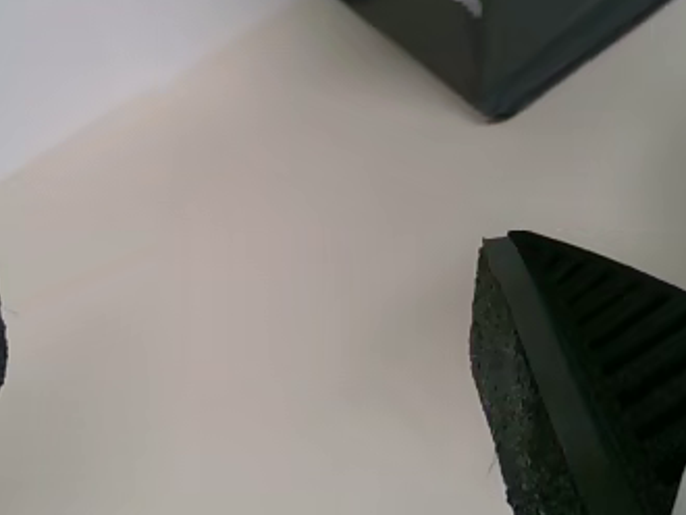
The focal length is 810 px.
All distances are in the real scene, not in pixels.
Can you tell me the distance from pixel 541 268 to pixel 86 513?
0.873 feet

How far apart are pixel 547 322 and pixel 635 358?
0.036ft

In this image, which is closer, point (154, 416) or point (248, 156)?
point (154, 416)

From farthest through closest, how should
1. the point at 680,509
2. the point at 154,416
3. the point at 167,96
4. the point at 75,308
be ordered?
the point at 167,96
the point at 75,308
the point at 154,416
the point at 680,509

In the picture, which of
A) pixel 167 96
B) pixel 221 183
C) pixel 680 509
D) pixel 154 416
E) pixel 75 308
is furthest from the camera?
pixel 167 96

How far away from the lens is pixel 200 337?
35.5 cm

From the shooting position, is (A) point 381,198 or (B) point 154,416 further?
(A) point 381,198

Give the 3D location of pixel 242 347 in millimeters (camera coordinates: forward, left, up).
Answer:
(352, 44, -38)

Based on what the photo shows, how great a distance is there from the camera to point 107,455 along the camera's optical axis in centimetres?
33.3

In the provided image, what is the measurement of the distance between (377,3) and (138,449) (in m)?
0.25

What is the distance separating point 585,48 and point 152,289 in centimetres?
24.5

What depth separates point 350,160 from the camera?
0.39m

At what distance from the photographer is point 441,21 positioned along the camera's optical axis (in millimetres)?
382

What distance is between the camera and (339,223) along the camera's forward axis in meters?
0.38

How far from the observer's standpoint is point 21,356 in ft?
1.16

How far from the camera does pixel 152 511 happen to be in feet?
1.06

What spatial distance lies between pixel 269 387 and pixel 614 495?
273 mm

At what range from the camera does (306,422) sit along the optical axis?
33.6cm

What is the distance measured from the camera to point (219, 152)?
39.9 centimetres

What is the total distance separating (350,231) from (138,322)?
0.341 ft

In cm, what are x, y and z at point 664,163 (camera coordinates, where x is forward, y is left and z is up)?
(38.6, -15.0, 4.5)

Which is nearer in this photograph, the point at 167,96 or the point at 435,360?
the point at 435,360

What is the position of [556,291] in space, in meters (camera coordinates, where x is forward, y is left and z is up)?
(0.108, -0.027, -0.004)
